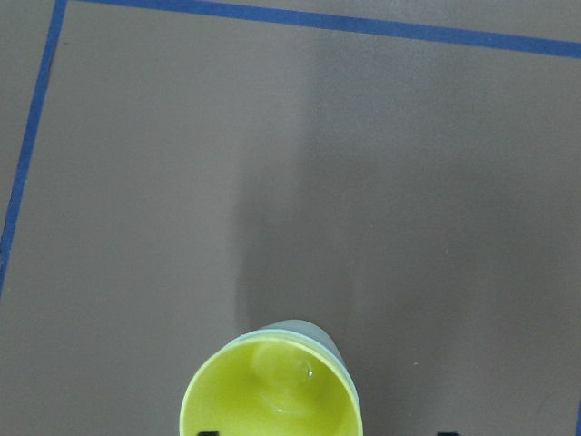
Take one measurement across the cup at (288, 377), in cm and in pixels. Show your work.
Real size ≈ 7.4 cm
Edge pixels: (192, 377), (350, 377)
Size in the image = 350 − 192 = 158 px
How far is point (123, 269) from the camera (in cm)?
29.6
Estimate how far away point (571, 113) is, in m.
0.266
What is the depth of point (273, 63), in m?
0.292
